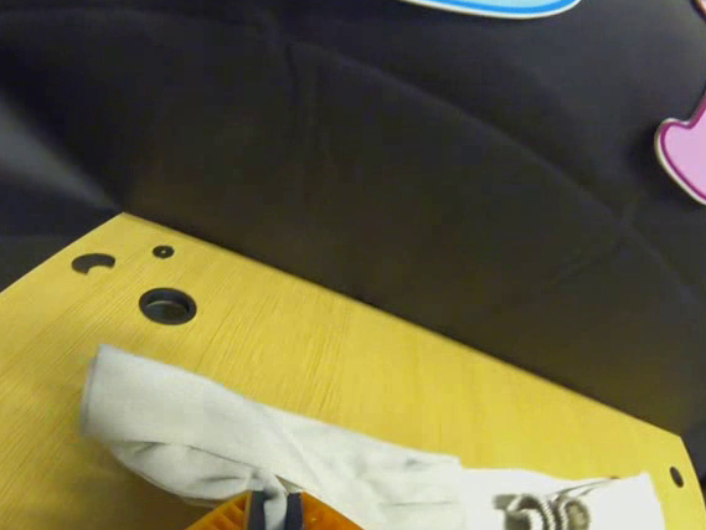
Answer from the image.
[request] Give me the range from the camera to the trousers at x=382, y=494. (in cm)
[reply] 20.7cm
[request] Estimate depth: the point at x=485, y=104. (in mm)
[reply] 265mm
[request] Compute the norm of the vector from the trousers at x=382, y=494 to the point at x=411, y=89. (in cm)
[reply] 31.2cm
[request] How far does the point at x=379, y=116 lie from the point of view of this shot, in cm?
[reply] 28.7cm
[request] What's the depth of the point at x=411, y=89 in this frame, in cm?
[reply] 26.8cm
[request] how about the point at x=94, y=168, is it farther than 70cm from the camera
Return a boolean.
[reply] False
